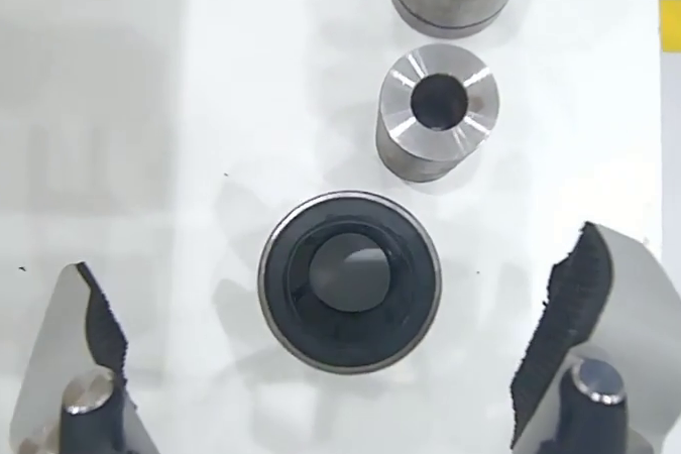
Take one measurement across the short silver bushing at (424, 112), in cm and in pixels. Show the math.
Real size ~ 3.8 cm
Endpoints: (378, 112), (497, 112)
Size in pixels = 497 - 378 = 119 px
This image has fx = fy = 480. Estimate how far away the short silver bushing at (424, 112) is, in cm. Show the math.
Depth = focal length * real size / size in pixels = 480 * 3.8 / 119 = 15.3 cm
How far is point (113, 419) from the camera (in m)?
0.079
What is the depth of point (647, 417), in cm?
8.2
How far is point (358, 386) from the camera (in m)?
0.196
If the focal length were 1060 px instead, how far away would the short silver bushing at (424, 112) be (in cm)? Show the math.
Depth = focal length * real size / size in pixels = 1060 * 3.8 / 119 = 33.8 cm
